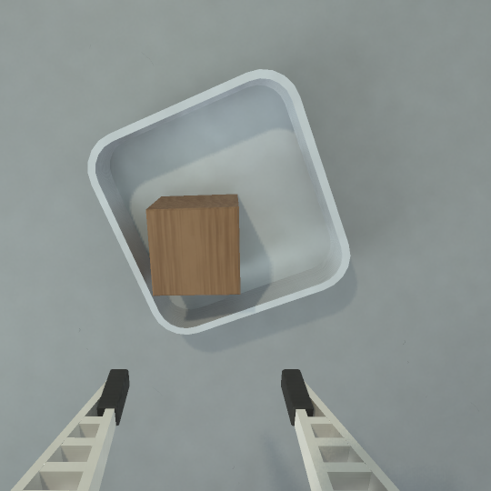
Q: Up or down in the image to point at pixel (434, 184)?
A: Shift up, then it points at pixel (434, 184).
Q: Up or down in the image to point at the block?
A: Shift up, then it points at the block.
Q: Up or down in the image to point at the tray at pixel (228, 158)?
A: Shift up, then it points at the tray.
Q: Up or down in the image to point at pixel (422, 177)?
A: Shift up, then it points at pixel (422, 177).
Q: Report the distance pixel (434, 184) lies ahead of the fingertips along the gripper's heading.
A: It's 13.8cm.
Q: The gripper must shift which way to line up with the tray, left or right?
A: Right, judging by the image.
